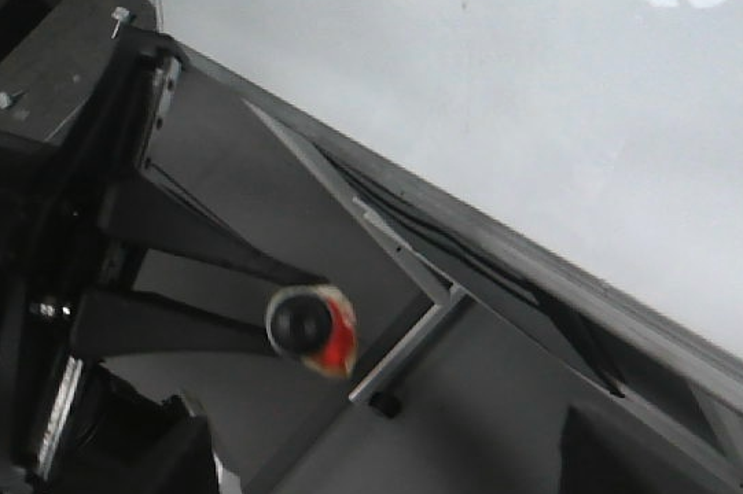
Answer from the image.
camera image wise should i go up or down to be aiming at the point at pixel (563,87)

Go up to aim at the point at pixel (563,87).

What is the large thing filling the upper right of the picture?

It is a flat white surface with a grey edge, which looks like a tabletop.

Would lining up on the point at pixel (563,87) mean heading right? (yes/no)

Yes.

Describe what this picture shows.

A tilted view shows black mechanical parts on the left, a small round item with black, red and pale parts near the middle, and a large white surface at the upper right above a grey floor and a metal frame.

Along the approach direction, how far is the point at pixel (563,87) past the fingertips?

0.206 meters.

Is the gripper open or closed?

The gripper looks closed around a small round item.

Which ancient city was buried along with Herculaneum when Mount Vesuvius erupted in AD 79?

Pompeii was buried in that eruption.

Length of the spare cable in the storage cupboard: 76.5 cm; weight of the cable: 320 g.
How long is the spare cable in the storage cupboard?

The spare cable is 76.5 cm long.

